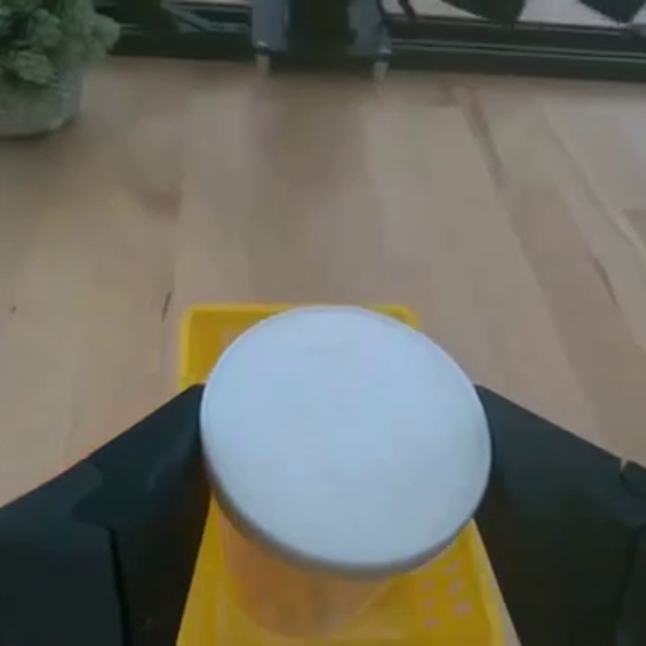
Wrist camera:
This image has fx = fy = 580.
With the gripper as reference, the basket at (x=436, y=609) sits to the right.
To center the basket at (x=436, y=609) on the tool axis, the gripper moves 4.6 cm right and 10.6 cm down.
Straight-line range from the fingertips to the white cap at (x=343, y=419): 2.8 cm.
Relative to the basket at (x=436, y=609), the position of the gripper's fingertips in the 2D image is higher.
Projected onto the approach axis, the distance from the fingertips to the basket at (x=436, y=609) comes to 5.5 cm.
